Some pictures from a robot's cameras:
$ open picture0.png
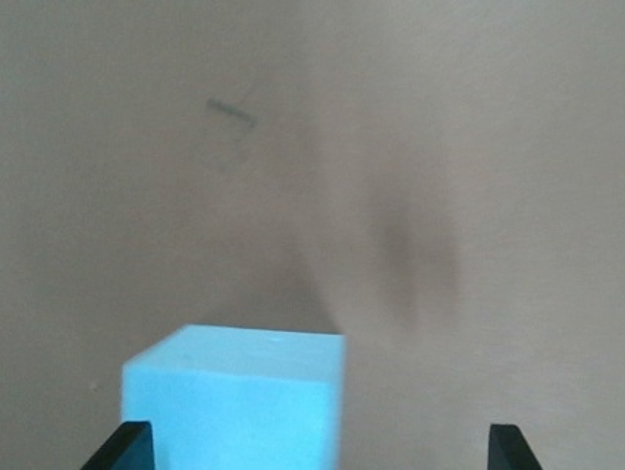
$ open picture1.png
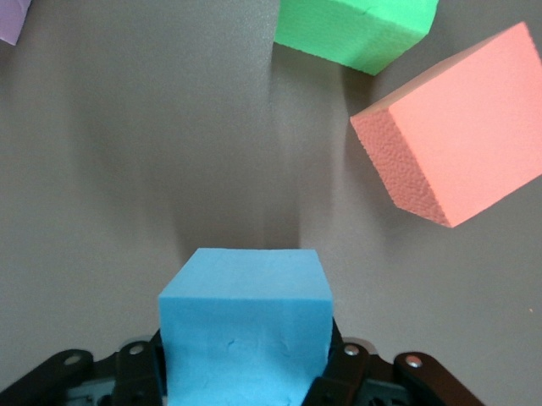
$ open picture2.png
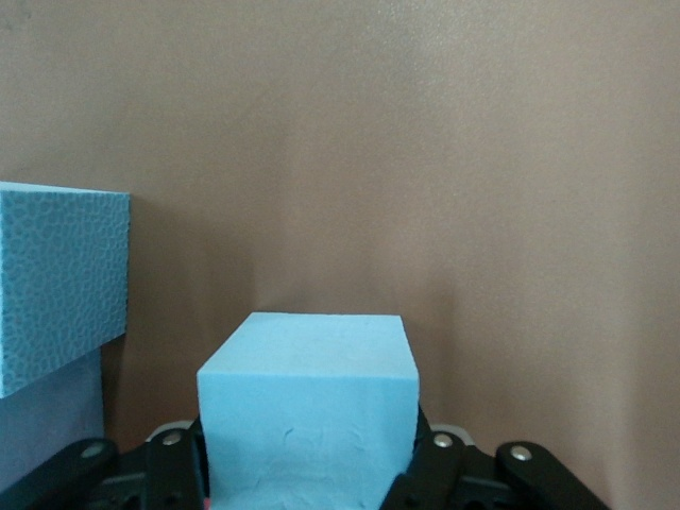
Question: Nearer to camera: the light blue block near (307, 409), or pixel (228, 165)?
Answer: light blue block near (307, 409)

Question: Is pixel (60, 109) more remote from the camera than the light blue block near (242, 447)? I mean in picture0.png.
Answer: Yes

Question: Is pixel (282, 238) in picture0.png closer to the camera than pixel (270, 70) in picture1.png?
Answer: No

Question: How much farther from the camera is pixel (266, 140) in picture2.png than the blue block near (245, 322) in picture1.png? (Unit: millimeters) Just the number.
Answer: 49

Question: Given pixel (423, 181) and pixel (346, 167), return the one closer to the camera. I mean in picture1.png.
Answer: pixel (423, 181)

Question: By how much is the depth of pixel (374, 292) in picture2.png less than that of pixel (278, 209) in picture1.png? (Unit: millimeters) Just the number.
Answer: 31

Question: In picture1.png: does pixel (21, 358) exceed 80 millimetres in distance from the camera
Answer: Yes

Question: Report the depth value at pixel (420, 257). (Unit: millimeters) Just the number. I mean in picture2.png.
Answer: 161

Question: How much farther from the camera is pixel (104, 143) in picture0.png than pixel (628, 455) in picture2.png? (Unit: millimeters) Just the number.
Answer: 60

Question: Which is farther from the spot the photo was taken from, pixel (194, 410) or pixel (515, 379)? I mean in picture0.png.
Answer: pixel (515, 379)

